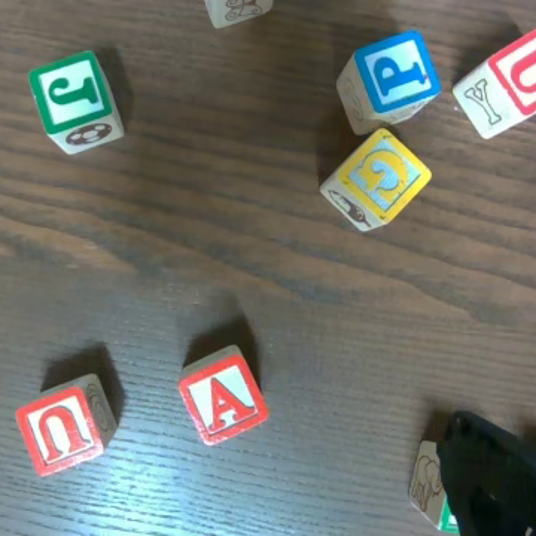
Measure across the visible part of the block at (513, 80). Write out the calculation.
Physical span ~ 2.9 cm
Endpoints: (496, 54), (534, 113)
Span in pixels = sqrt((534 - 496)**2 + (113 - 54)**2) = 70 px
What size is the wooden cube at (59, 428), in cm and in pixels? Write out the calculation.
Physical span ~ 3.7 cm
Endpoints: (26, 442), (109, 409)
Span in pixels = sqrt((109 - 26)**2 + (442 - 409)**2) = 89 px
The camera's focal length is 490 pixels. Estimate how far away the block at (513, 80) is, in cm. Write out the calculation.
Depth = focal length * physical span / span in pixels = 490 * 2.9 / 70 = 20.3 cm
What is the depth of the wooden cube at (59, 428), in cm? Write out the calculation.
Depth = focal length * physical span / span in pixels = 490 * 3.7 / 89 = 20.4 cm
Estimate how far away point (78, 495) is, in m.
0.228
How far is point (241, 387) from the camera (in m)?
0.198
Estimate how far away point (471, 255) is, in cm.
22.8
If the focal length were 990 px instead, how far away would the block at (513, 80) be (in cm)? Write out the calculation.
Depth = focal length * physical span / span in pixels = 990 * 2.9 / 70 = 41.0 cm
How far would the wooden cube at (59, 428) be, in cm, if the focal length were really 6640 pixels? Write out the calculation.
Depth = focal length * physical span / span in pixels = 6640 * 3.7 / 89 = 276.0 cm
